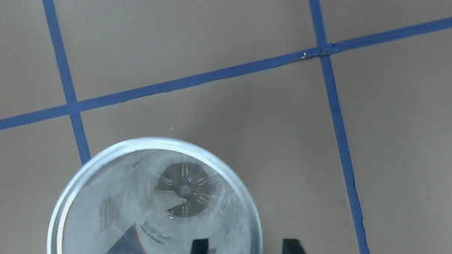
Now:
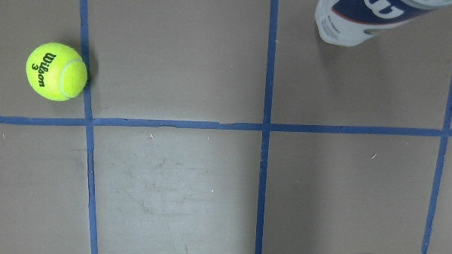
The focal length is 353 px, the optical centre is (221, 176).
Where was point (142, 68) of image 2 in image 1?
out of view
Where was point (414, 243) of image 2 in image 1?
out of view
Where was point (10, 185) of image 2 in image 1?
out of view
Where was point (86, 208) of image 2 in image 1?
out of view
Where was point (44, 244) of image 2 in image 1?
out of view
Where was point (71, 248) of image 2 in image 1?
out of view
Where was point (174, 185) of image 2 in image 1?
out of view
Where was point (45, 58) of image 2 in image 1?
out of view
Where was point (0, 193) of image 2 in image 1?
out of view
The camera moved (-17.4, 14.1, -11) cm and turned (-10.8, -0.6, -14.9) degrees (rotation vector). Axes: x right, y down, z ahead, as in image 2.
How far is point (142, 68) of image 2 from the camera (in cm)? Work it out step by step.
Same point in image 1: out of view, so can't triangulate
Depth by eye ≈ 45.9 cm
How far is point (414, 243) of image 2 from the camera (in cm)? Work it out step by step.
Same point in image 1: out of view, so can't triangulate
Depth by eye ≈ 50.6 cm
